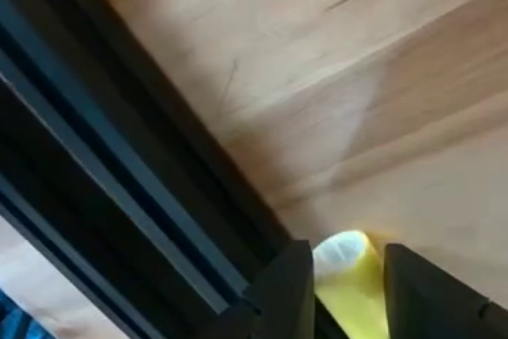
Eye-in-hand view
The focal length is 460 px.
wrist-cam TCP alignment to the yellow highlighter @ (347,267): Left: 0.2cm, down: 0.3cm
